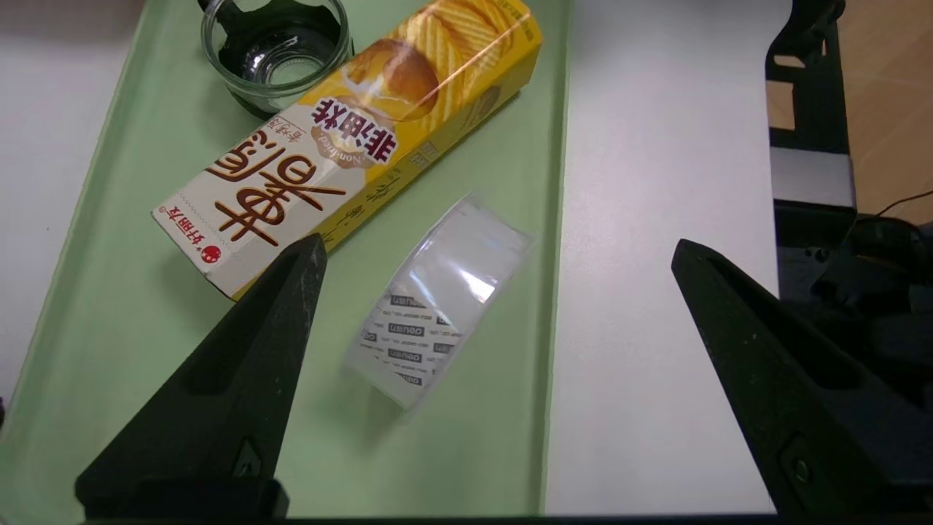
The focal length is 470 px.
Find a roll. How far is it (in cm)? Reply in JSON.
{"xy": [436, 298], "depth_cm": 17.0}
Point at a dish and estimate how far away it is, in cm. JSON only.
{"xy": [272, 47], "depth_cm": 28.3}
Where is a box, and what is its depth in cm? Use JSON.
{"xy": [350, 146], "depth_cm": 22.3}
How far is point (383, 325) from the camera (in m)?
0.175
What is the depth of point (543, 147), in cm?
29.6
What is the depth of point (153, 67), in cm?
29.0
